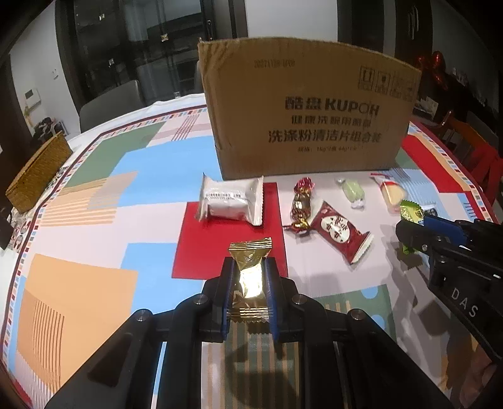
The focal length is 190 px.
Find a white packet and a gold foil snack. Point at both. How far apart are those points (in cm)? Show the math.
White packet: at (231, 201), depth: about 16.4 cm
Gold foil snack: at (250, 278), depth: about 11.3 cm
Difference in the image plane: about 5.2 cm
Depth difference = 16.4 - 11.3 = 5.1 cm
Distance = sqrt(difference in the image plane^2 + depth difference^2) = sqrt(5.2^2 + 5.1^2) = 7.3 cm
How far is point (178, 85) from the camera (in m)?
1.166
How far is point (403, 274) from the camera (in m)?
0.125
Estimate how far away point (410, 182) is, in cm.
19.3
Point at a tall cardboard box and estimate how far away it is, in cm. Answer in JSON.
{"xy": [310, 107], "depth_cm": 14.6}
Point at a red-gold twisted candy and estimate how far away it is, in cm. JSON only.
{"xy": [300, 204], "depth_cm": 16.3}
